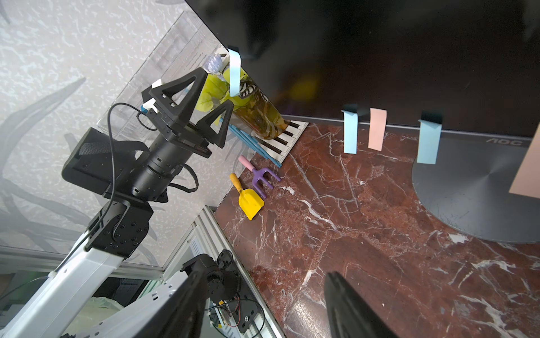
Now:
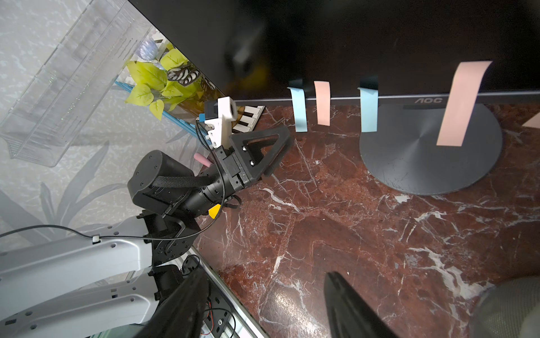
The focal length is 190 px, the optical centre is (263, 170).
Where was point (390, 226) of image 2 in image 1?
[439, 266]
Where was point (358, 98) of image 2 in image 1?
[417, 129]
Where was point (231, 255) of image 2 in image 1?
[263, 257]
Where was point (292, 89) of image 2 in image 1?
[345, 113]
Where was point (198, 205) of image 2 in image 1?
moved
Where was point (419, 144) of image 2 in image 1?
[487, 181]
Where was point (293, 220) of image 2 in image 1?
[329, 237]
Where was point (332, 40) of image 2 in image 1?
[396, 75]
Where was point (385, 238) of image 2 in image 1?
[431, 278]
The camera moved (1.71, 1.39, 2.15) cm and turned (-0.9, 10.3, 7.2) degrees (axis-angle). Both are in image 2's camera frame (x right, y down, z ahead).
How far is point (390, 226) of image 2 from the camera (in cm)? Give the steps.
Same point in image 1: (439, 266)
Lens distortion: small, but non-square pixels can throw off triangulation
Depth ~ 33.5 cm
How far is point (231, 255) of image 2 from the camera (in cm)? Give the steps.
Same point in image 1: (263, 257)
Lens distortion: small, but non-square pixels can throw off triangulation
Depth ~ 48.0 cm
